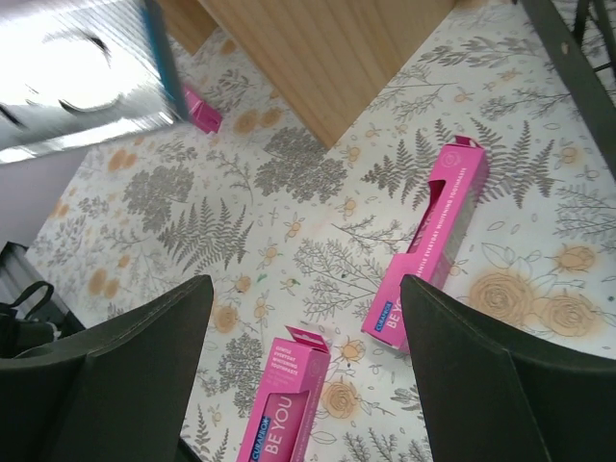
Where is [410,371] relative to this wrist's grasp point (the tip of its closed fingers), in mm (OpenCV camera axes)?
(77, 81, 129)

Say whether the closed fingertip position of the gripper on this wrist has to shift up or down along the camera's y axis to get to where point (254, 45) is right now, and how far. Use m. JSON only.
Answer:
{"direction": "up", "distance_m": 0.166}

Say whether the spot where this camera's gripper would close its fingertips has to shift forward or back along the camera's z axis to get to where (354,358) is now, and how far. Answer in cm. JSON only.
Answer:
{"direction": "forward", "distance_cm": 15.4}

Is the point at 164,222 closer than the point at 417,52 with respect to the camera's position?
No

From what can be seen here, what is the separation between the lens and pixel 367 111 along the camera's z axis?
395 mm

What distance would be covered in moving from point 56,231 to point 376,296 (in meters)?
0.614

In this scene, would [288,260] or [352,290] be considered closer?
[352,290]

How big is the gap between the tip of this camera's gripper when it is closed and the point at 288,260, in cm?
22.5

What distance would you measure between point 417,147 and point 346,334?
0.180 metres

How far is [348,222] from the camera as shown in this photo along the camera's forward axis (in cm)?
35.4

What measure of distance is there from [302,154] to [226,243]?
13.1 centimetres

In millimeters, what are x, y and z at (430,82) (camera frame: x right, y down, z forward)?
(120, -150, 368)

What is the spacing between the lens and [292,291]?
0.357m

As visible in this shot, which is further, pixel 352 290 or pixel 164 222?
pixel 164 222

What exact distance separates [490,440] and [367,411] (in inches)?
8.87

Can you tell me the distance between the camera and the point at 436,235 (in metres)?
0.267

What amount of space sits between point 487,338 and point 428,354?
34 mm

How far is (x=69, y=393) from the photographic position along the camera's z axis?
0.062 m

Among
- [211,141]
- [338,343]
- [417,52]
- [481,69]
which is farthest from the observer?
[211,141]

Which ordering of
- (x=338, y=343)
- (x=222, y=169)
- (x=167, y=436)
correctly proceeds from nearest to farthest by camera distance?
(x=167, y=436)
(x=338, y=343)
(x=222, y=169)

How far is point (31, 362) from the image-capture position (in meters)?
0.063

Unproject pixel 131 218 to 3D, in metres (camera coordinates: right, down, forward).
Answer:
(-0.255, -0.023, 0.541)

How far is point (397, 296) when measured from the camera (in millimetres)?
266

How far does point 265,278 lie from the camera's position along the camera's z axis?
0.379m

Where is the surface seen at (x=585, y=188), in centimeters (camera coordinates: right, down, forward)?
(19.7, -3.3, 26.5)

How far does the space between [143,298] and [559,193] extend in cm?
44.2

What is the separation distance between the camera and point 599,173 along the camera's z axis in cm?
26.4
